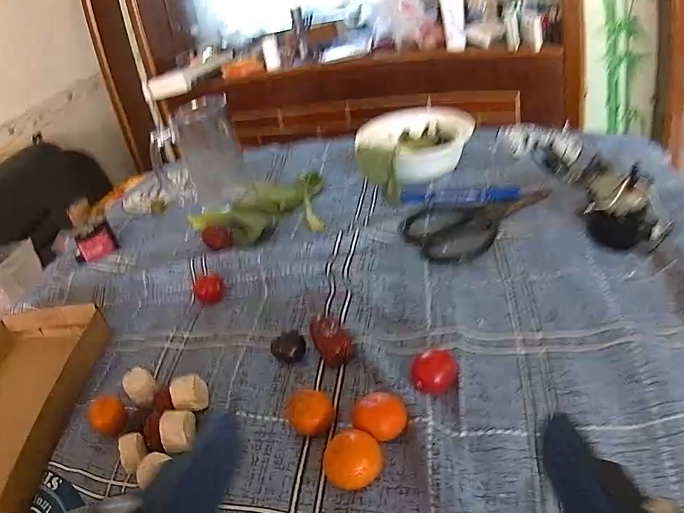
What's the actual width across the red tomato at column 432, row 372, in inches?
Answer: approx. 1.3 in
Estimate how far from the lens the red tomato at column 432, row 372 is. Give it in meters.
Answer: approx. 0.277 m
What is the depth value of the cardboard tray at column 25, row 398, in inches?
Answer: approx. 12.6 in
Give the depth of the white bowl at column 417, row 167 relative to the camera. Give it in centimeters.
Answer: approx. 48.1 cm
